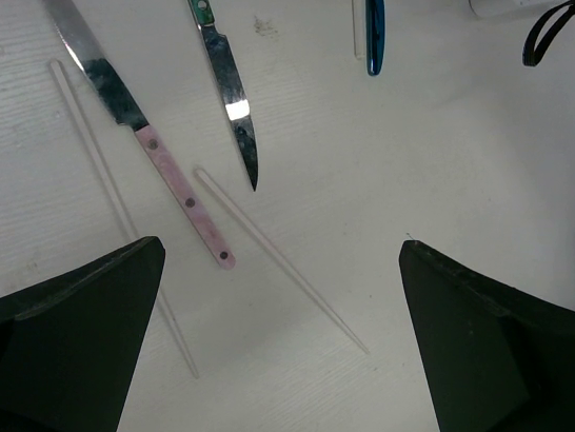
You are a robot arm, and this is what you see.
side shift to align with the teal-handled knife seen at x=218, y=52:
Left by 5.0cm.
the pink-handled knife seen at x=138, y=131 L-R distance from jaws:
Left by 9.8cm.
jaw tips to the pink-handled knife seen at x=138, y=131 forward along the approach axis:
12.1cm.
